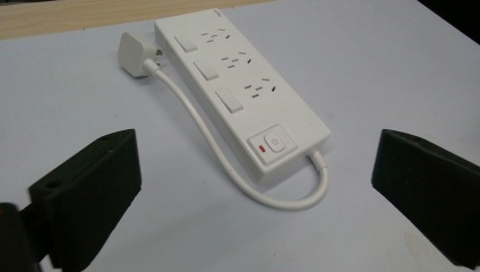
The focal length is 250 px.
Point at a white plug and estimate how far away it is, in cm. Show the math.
Position in the image: (131, 52)
Edges: (129, 74), (142, 35)
Size in the image = sqrt((142 - 129)**2 + (74 - 35)**2) = 41 px
Actual size ~ 4.0 cm
Distance = focal length * actual size / size in the image = 250 * 4.0 / 41 = 24.4 cm
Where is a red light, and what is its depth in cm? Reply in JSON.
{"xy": [263, 147], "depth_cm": 20.9}
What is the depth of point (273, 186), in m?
0.219
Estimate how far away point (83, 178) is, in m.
0.062
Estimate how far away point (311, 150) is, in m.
0.227
